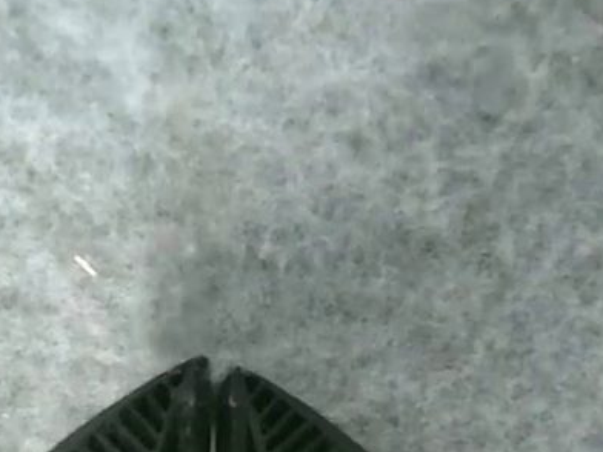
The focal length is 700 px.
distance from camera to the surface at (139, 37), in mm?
around 113 mm
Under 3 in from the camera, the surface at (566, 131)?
no
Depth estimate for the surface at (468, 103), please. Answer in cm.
around 12 cm
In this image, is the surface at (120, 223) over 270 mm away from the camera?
no
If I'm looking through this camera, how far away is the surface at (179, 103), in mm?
around 115 mm
